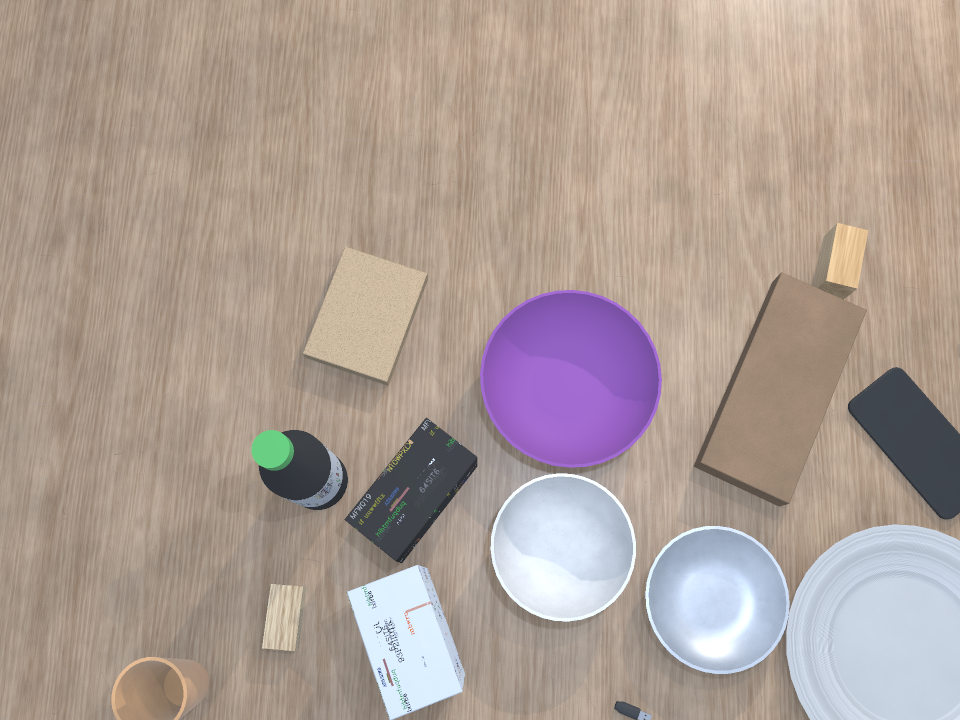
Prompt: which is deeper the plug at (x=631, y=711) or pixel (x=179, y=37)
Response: Pixel (x=179, y=37), it's more distant.

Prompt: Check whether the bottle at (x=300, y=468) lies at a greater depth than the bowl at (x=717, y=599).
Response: no

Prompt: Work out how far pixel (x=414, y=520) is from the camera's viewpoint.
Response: 89.4cm, roughly.

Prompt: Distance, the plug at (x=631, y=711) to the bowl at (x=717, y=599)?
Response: Just about 13.7cm.

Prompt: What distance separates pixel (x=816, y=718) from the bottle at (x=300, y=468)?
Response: Close to 54.1cm.

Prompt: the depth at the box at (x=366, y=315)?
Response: Maybe 99.5cm.

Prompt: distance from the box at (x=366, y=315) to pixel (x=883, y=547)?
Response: About 56.8cm, straight-line.

